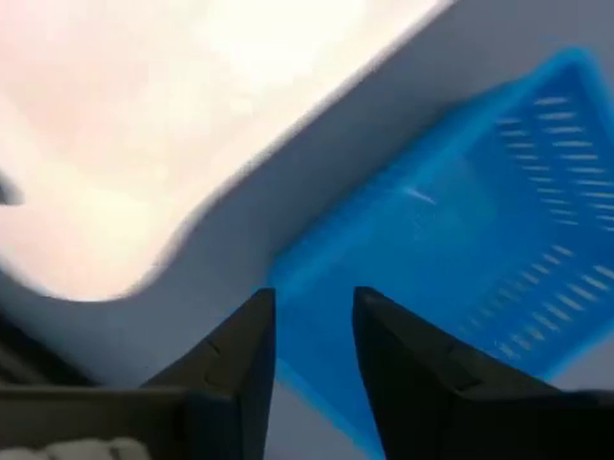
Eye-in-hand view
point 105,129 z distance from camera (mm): 181
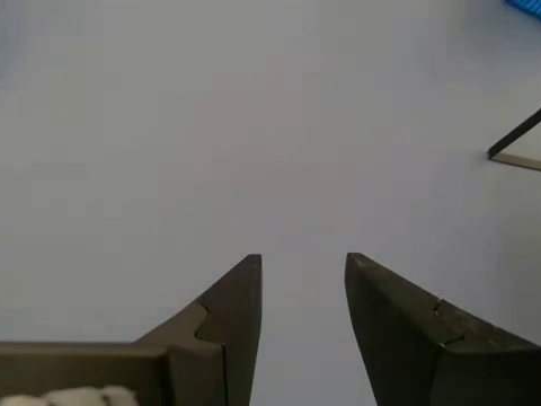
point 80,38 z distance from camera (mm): 362
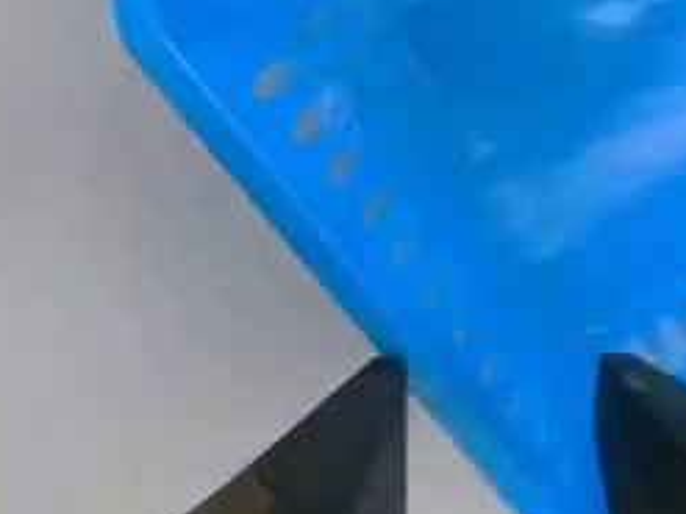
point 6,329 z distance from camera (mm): 155
